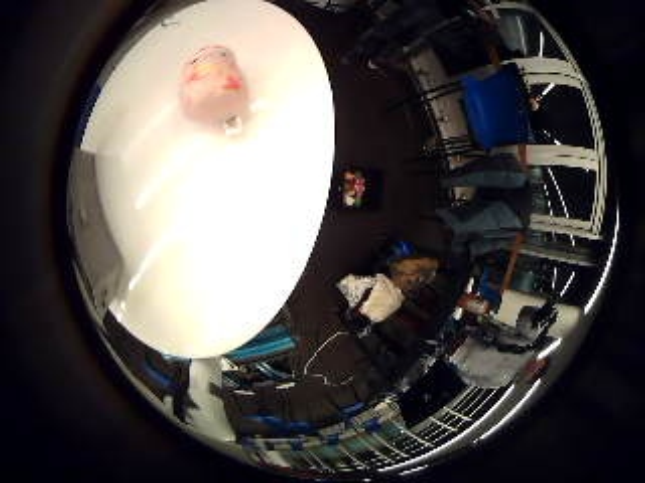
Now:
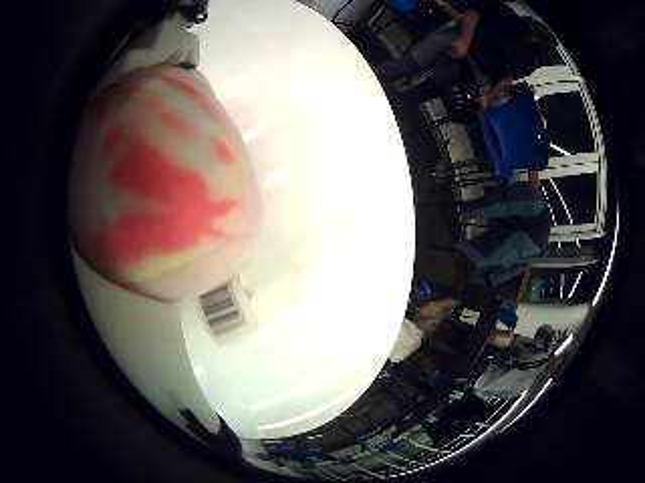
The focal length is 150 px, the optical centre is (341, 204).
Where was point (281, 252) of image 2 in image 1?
[252, 128]
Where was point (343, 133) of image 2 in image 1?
[289, 82]
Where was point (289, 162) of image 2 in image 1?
[261, 94]
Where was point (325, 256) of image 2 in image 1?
[272, 133]
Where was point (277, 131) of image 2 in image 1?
[257, 82]
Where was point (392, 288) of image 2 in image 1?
[314, 165]
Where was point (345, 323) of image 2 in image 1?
[280, 175]
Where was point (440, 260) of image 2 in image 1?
[426, 230]
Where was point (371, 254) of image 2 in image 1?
[299, 138]
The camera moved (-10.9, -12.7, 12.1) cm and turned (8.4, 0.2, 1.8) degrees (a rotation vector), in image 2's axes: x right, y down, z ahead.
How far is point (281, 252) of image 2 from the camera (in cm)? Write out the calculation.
Same point in image 1: (252, 128)
Lens distortion: too large to triangulate
Estimated depth ≈ 10.4 cm
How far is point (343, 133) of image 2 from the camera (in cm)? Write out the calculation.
Same point in image 1: (289, 82)
Lens distortion: too large to triangulate
Estimated depth ≈ 13.5 cm
